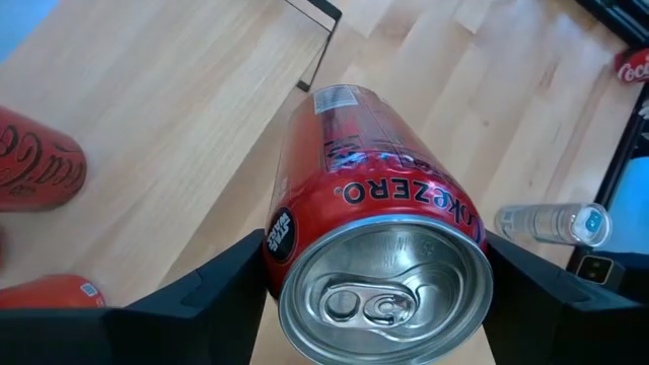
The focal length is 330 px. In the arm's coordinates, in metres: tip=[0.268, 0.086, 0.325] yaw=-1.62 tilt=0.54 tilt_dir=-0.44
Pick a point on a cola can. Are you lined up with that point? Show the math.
Cola can: pixel (381, 282)
Where the gripper would land: (357, 243)
Offset right in the image ≈ -0.004 m
Offset up in the image ≈ -0.008 m
Image right, in the arm's axes = (cos(yaw), sin(yaw)) = (cos(-1.62), sin(-1.62)) = (-0.049, -0.999)
Image up, in the arm's axes = (-sin(yaw), cos(yaw)) = (0.999, -0.049)
Move = offset right × image right + offset up × image up = -0.004 × (-0.049, -0.999) + (-0.008) × (0.999, -0.049) = (-0.008, 0.004) m
Goal = tip + move = (0.268, 0.086) + (-0.008, 0.004) = (0.260, 0.090) m
Length of the move = √((-0.008)² + 0.004²) = 0.009 m
Lined up (within 0.02 m)? 0.009 < 0.02, so yes
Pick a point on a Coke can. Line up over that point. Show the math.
Coke can: pixel (59, 290)
Where the gripper would land: (357, 243)
Offset right in the image ≈ -0.160 m
Offset up in the image ≈ -0.035 m
Image right, in the arm's axes = (cos(yaw), sin(yaw)) = (cos(-1.62), sin(-1.62)) = (-0.049, -0.999)
Image up, in the arm's axes = (-sin(yaw), cos(yaw)) = (0.999, -0.049)
Move = offset right × image right + offset up × image up = -0.160 × (-0.049, -0.999) + (-0.035) × (0.999, -0.049) = (-0.027, 0.162) m
Goal = tip + move = (0.268, 0.086) + (-0.027, 0.162) = (0.241, 0.248) m
Length of the move = √((-0.027)² + 0.162²) = 0.164 m
Lined up before the move (within 0.02 m)? 0.164 ≥ 0.02, so no
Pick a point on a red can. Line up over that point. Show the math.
Red can: pixel (42, 155)
Where the gripper would land: (357, 243)
Offset right in the image ≈ -0.164 m
Offset up in the image ≈ 0.050 m
Image right, in the arm's axes = (cos(yaw), sin(yaw)) = (cos(-1.62), sin(-1.62)) = (-0.049, -0.999)
Image up, in the arm's axes = (-sin(yaw), cos(yaw)) = (0.999, -0.049)
Move = offset right × image right + offset up × image up = -0.164 × (-0.049, -0.999) + 0.050 × (0.999, -0.049) = (0.058, 0.161) m
Goal = tip + move = (0.268, 0.086) + (0.058, 0.161) = (0.326, 0.247) m
Length of the move = √(0.058² + 0.161²) = 0.171 m
Lined up before the move (within 0.02 m)? 0.171 ≥ 0.02, so no
